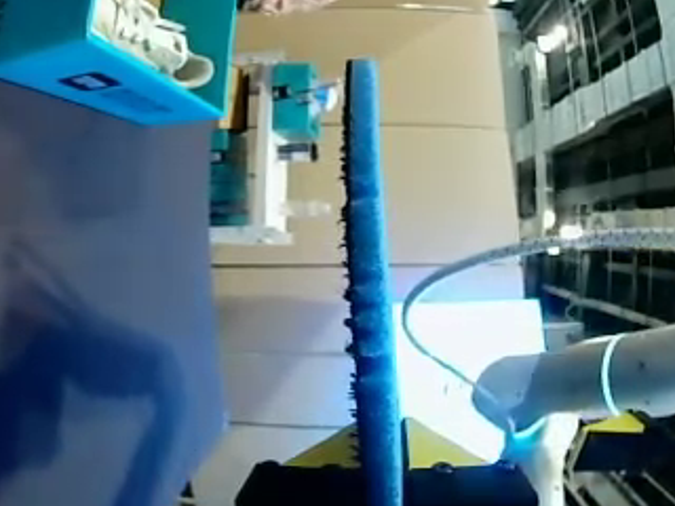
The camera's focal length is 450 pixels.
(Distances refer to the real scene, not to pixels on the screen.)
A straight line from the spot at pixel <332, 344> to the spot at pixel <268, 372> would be 0.3 metres long.
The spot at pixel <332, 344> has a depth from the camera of 2.2 metres.
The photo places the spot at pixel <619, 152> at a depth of 5.1 metres.
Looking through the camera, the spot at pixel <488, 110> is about 2.4 metres away.
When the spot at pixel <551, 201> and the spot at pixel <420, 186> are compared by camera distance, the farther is the spot at pixel <551, 201>.
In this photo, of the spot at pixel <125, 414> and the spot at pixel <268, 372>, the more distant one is the spot at pixel <268, 372>.
